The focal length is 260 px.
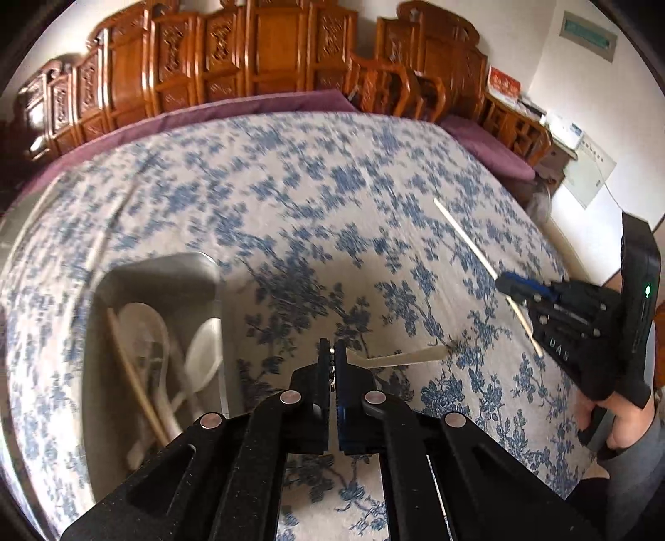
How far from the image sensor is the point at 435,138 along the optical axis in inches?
19.61

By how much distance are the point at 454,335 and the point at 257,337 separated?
18.1 centimetres

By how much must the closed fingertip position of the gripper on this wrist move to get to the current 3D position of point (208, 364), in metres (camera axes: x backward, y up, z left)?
(-0.037, -0.026, 0.091)

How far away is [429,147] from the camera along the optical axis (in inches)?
17.97

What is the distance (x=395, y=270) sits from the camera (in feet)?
0.844

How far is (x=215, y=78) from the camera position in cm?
74.5

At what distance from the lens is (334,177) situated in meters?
0.336

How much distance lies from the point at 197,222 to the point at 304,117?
360 millimetres

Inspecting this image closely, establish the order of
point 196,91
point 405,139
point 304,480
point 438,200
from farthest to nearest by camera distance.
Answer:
point 196,91
point 405,139
point 438,200
point 304,480

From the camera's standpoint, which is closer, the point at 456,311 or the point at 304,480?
the point at 304,480

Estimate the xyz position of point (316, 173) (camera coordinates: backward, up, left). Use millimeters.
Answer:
(-337, 154, 22)

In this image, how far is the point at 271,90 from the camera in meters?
0.862

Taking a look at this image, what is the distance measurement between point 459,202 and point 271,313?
326 millimetres

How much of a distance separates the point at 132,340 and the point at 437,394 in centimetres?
25.7

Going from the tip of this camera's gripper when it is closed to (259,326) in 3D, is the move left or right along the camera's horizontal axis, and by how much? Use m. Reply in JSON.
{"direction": "left", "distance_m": 0.061}

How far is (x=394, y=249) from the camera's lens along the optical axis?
0.273 meters

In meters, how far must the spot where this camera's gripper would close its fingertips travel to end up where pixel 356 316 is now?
0.096

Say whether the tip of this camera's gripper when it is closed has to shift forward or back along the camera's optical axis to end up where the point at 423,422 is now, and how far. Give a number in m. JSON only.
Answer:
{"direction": "back", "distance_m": 0.060}

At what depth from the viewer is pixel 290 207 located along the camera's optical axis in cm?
29.1

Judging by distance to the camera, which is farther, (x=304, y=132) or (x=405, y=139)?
(x=405, y=139)

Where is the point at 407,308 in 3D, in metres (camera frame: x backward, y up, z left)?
(-0.235, -0.024, -0.071)

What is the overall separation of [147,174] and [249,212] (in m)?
0.231

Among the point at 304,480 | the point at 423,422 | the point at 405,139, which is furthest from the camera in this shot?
the point at 405,139

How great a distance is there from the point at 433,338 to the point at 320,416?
0.577ft

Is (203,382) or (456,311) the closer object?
(203,382)

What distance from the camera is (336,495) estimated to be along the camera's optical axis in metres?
0.139

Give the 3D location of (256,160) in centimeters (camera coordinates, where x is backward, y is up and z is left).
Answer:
(-34.5, 18.7, 11.5)
